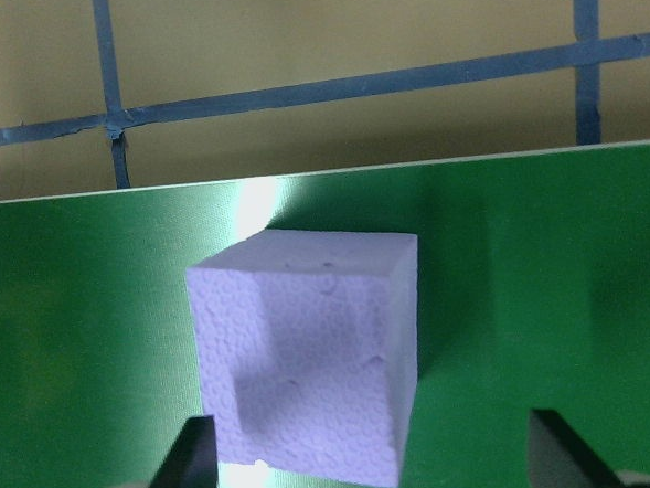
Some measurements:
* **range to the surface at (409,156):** 24.4 centimeters.
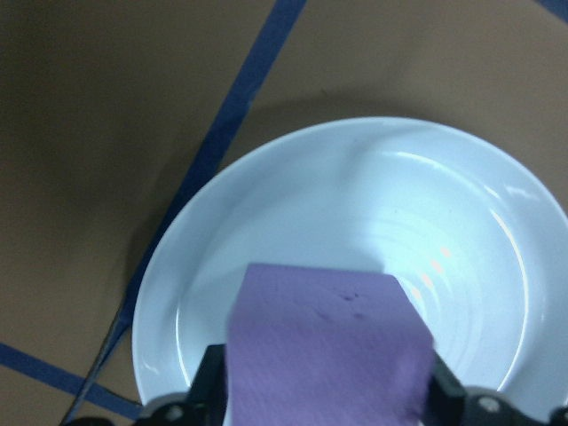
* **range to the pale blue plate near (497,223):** 18.5 centimeters.
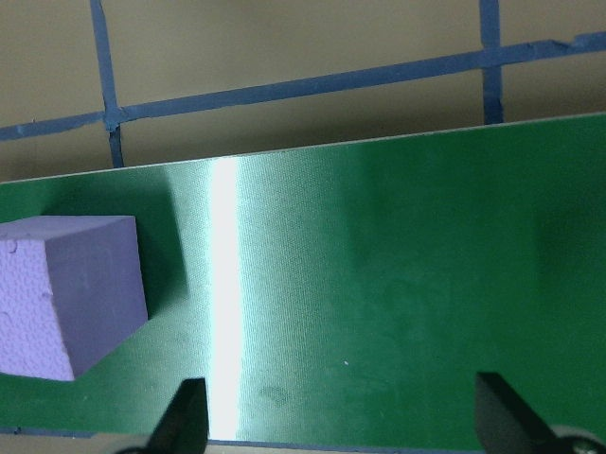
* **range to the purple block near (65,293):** 18.3 centimeters.
